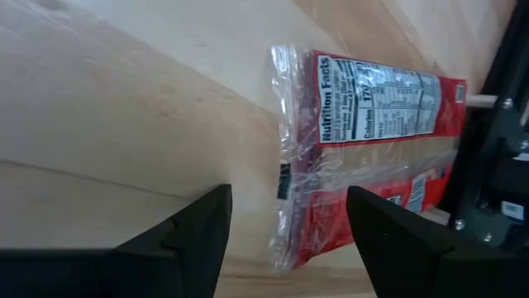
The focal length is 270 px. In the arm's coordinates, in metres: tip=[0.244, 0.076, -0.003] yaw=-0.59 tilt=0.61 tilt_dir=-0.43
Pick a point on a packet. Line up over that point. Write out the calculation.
Packet: at (364, 166)
Going straight down, the gripper lands at: (268, 183)
Error right in the picture ≈ 0.055 m
Error up in the picture ≈ 0.001 m
Picture right, in the arm's axes = (cos(yaw), sin(yaw)) = (cos(-0.59), sin(-0.59)) = (0.831, -0.556)
Picture up, in the arm's axes = (-sin(yaw), cos(yaw)) = (0.556, 0.831)
Move = error right * picture right + error up * picture up = 0.055 * (0.831, -0.556) + 0.001 * (0.556, 0.831) = (0.046, -0.030) m
Target = tip + move = (0.244, 0.076) + (0.046, -0.030) = (0.290, 0.046) m
Distance to move = sqrt(0.046^2 + (-0.030)^2) = 0.055 m
Already lined up (within 0.02 m)? 0.055 >= 0.02, so no
